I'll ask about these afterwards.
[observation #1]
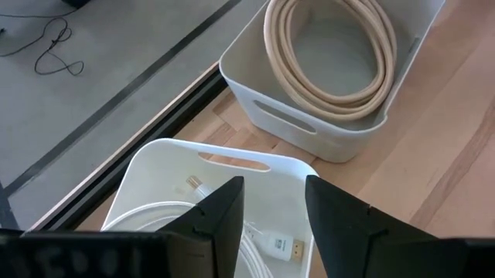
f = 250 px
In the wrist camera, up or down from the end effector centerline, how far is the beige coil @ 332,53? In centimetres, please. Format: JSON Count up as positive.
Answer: {"up_cm": 5.3}
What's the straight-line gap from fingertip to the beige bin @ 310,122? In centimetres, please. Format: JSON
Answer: {"answer_cm": 9.2}
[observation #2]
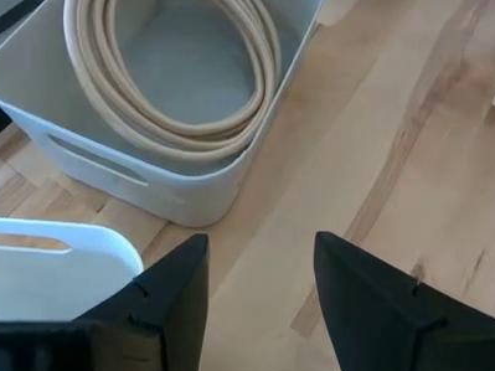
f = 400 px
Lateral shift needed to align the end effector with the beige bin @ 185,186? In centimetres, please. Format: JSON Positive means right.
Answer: {"right_cm": -2.9}
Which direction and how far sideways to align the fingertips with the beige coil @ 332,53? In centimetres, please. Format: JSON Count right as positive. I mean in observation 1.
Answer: {"right_cm": 8.8}
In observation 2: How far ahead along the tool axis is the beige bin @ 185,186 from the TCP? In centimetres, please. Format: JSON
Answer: {"answer_cm": 7.4}
